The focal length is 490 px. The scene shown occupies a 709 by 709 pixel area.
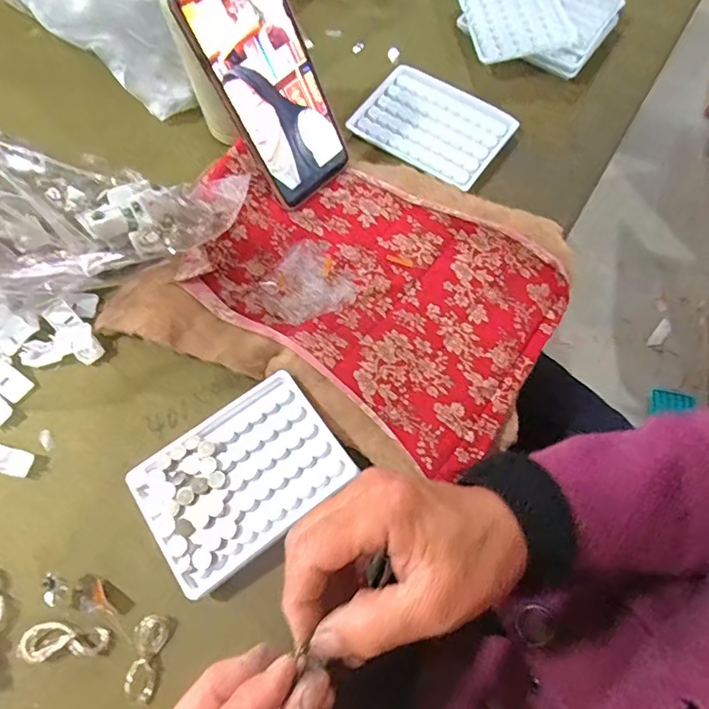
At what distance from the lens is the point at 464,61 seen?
0.492 metres

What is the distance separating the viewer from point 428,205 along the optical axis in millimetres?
414

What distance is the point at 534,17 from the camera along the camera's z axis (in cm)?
48.9

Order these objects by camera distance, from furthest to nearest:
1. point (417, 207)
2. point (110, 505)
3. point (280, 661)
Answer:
point (417, 207) > point (110, 505) > point (280, 661)

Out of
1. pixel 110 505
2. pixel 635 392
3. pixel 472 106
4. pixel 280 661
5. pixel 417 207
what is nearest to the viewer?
pixel 280 661

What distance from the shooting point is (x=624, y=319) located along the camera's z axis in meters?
1.180

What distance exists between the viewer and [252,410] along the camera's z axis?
1.160 ft

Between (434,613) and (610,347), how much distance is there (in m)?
1.114

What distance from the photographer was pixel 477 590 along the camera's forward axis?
225mm

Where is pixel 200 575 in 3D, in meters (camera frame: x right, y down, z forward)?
(-0.097, 0.139, 0.312)

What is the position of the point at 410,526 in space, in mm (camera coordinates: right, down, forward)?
(26, 79, 228)

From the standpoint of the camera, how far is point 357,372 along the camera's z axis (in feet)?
1.187

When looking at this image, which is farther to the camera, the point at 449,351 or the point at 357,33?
the point at 357,33

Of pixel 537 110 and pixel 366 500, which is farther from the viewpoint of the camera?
pixel 537 110

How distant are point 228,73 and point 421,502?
31.4cm

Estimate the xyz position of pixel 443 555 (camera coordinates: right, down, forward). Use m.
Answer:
(0.041, 0.092, 0.227)

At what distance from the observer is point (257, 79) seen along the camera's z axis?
1.184 feet

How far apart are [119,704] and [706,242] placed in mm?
1524

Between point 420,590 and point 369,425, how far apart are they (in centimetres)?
14.0

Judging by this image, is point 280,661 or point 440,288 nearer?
point 280,661

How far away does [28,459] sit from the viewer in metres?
0.359

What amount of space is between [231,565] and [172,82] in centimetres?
43.0

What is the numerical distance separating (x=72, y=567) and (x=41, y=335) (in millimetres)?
177
